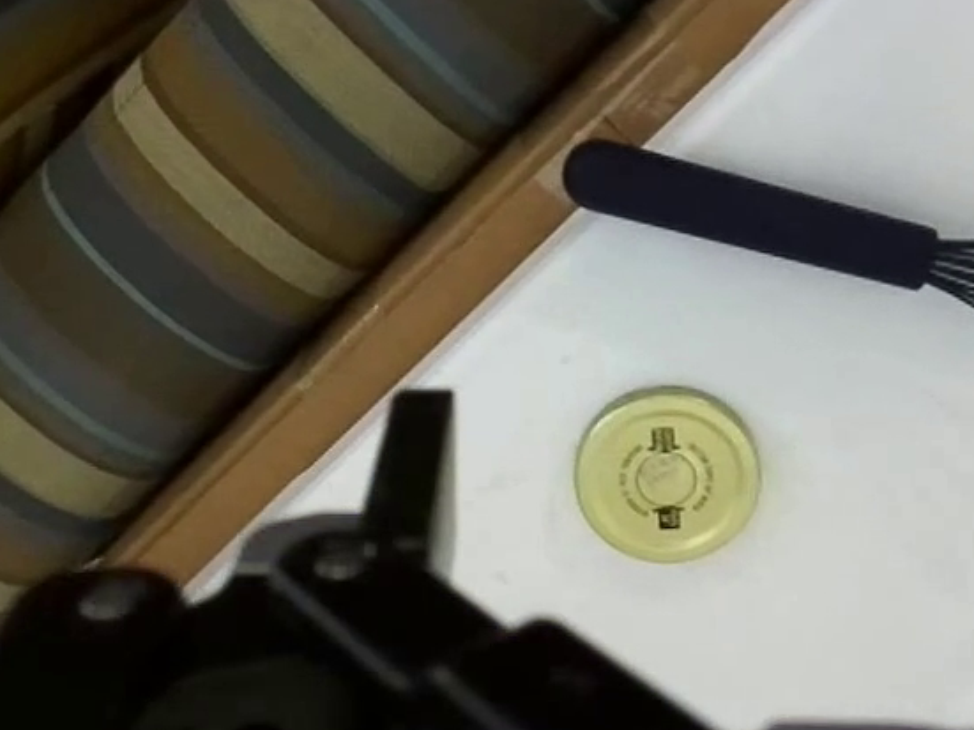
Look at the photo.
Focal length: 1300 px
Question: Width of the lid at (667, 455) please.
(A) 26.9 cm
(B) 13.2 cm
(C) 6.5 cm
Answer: C

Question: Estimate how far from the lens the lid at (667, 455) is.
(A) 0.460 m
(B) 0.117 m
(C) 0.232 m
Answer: A

